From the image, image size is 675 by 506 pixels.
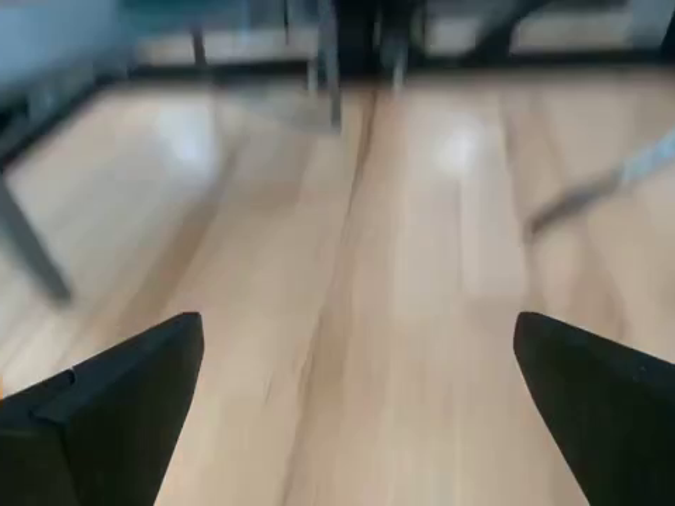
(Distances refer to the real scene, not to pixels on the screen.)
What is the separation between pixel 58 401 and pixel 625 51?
25.84 inches

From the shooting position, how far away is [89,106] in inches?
23.13

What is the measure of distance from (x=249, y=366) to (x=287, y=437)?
0.052m

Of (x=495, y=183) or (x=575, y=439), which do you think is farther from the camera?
(x=495, y=183)

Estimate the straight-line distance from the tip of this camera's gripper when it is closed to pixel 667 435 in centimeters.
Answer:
6.0

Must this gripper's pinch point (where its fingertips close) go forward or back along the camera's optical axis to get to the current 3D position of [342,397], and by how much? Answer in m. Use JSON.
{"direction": "forward", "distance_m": 0.141}

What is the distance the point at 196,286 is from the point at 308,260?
0.083m

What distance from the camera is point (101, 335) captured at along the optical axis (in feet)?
0.959

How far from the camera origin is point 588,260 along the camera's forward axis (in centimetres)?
31.7

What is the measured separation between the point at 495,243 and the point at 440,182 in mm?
88

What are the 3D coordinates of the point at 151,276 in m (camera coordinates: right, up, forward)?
(-0.139, -0.017, 0.334)

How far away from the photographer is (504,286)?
30.6 centimetres

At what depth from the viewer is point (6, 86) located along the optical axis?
244 mm

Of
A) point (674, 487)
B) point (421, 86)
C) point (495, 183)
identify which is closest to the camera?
point (674, 487)

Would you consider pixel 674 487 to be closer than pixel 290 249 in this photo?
Yes

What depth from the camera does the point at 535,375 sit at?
100 mm

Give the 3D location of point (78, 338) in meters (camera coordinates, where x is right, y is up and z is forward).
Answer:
(-0.171, -0.056, 0.292)

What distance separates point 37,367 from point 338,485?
201 millimetres

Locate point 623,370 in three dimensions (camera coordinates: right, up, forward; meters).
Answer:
(0.047, -0.019, 0.076)

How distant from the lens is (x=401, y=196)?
0.389 m

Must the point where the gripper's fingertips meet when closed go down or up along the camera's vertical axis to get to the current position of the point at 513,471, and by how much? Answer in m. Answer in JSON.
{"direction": "down", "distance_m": 0.083}

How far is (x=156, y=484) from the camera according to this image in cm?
8.3

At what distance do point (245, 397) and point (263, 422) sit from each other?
0.020m

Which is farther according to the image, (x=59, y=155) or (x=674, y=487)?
(x=59, y=155)

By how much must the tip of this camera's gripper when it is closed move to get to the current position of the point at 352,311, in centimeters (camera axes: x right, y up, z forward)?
(0.3, -1.8, 18.7)

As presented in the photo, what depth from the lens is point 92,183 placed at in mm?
442

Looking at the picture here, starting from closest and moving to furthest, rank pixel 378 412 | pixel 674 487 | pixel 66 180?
1. pixel 674 487
2. pixel 378 412
3. pixel 66 180
